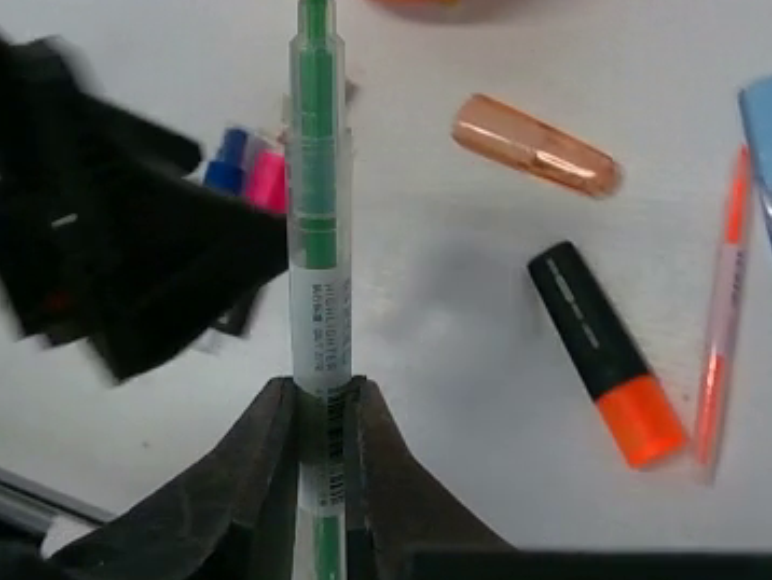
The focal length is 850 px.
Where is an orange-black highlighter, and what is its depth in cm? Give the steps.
Position in the image: (630, 402)
Edge pixels: (550, 251), (662, 458)
Apparent size = √((662 - 550)² + (458 - 251)²) = 235 px
True size ≈ 10.3 cm
Depth = focal length · true size / apparent size = 850 · 10.3 / 235 = 37.3 cm
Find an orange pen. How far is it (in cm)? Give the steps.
Position in the image: (727, 290)
Edge pixels: (702, 468), (746, 149)
Apparent size = √((746 - 702)² + (468 - 149)²) = 322 px
True size ≈ 13.8 cm
Depth = focal length · true size / apparent size = 850 · 13.8 / 322 = 36.4 cm
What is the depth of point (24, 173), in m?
0.235
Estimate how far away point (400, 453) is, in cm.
10.7
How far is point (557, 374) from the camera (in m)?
0.391
